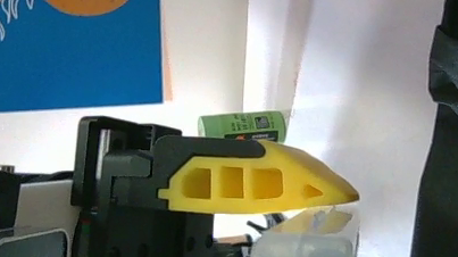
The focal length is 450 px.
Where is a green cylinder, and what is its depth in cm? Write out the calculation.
Location: (242, 125)
Endpoints: (198, 120), (285, 127)
Apparent span = √((285 - 198)² + (127 - 120)²) = 87 px
True span ≈ 11.3 cm
Depth = focal length · true span / apparent span = 450 · 11.3 / 87 = 58.4 cm
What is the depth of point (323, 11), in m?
0.47
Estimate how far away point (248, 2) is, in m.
0.72
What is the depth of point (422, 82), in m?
0.33
